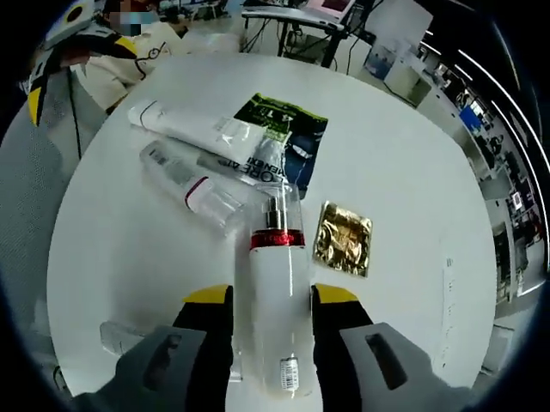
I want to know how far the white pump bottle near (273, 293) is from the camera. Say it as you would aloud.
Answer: ten centimetres
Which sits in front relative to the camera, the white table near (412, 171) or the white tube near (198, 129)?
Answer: the white tube
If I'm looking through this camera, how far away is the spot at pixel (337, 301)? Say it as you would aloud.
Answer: eight centimetres
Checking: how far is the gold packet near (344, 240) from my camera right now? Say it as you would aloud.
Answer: seventeen centimetres
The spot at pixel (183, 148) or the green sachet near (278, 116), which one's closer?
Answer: the spot at pixel (183, 148)
